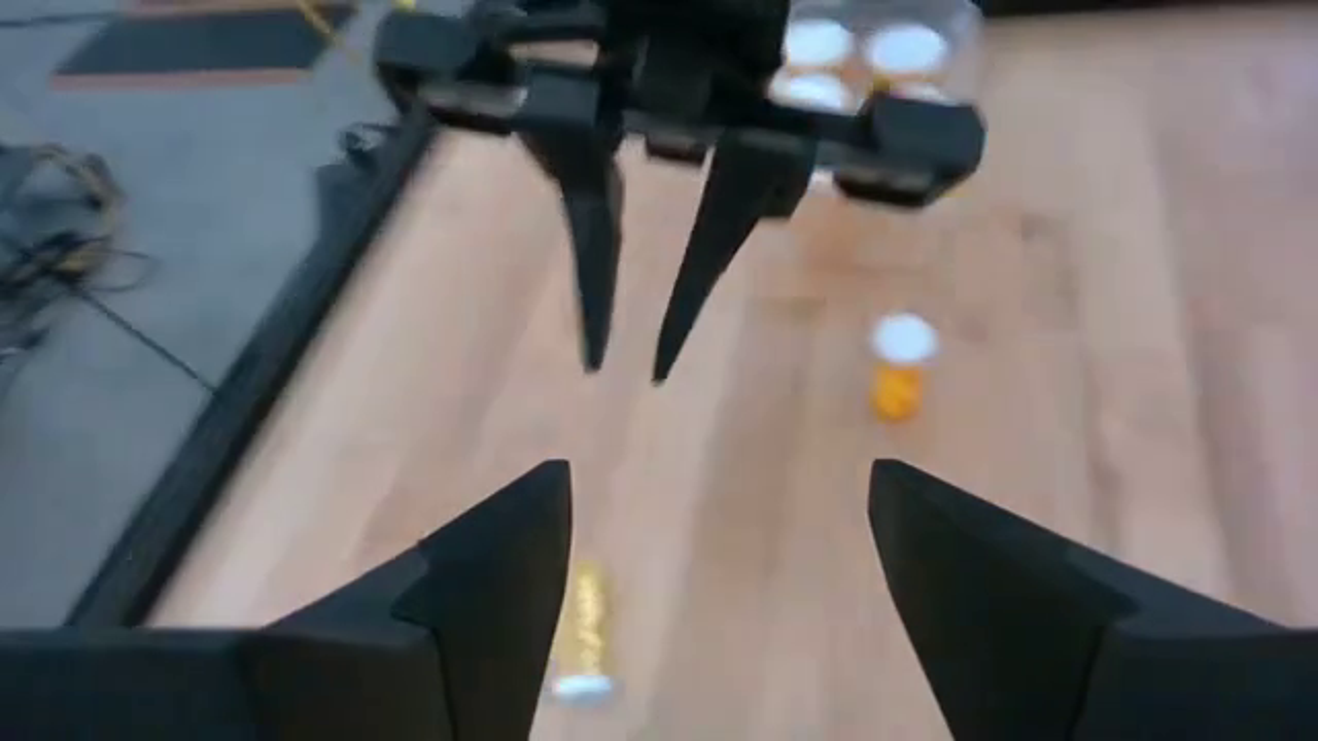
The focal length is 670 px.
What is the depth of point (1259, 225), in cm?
36.4
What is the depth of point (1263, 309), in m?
0.338
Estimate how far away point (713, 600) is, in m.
0.322
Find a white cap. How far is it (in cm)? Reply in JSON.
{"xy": [903, 340], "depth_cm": 30.5}
